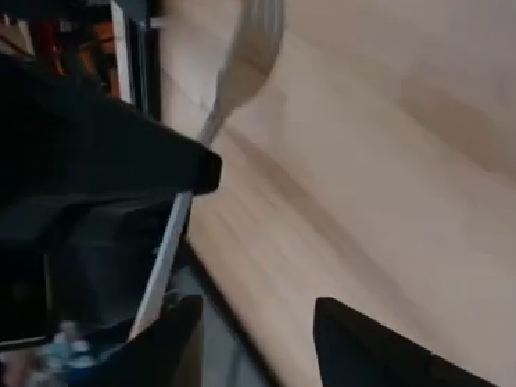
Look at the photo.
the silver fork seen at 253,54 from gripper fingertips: 343 mm
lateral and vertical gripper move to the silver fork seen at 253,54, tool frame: 12 mm right, 76 mm up
